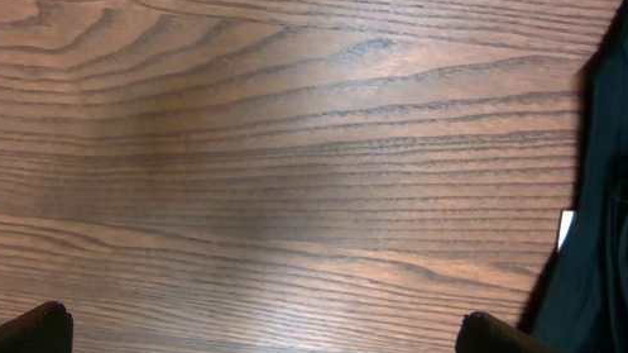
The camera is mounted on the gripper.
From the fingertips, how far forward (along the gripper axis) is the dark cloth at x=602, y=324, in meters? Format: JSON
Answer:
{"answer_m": 0.114}
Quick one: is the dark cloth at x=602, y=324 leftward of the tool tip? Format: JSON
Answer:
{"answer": false}
